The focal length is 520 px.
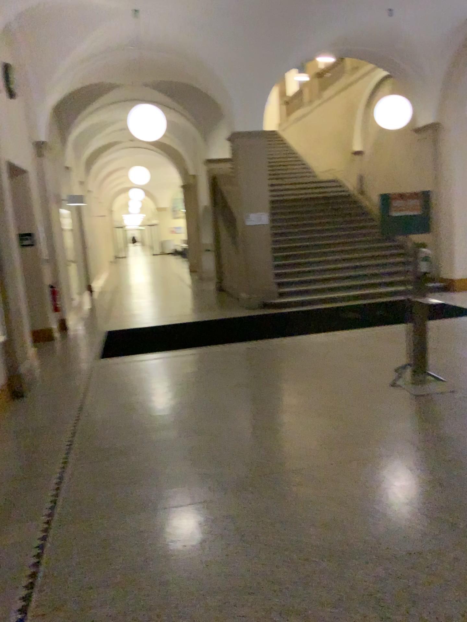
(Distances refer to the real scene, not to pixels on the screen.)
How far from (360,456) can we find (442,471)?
0.52m

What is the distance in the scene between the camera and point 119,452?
151 inches

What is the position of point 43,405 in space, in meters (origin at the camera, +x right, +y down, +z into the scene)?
(-1.83, 0.99, 5.00)

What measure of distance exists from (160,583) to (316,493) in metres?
1.09

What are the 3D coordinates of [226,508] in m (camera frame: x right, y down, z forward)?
(-0.04, 1.18, 2.99)

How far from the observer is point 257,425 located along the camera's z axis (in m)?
4.20

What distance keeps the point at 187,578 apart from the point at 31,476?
162 cm

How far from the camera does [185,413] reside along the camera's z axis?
181 inches

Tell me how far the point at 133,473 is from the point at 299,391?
200 centimetres

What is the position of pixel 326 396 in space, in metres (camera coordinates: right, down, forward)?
(0.86, 0.85, 4.75)

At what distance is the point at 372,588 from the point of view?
2270 mm

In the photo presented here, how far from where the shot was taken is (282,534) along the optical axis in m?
2.70

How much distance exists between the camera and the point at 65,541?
9.07 feet

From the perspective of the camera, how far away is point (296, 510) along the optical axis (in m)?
2.91

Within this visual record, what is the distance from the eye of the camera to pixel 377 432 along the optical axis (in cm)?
386

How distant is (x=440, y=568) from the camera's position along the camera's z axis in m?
2.37
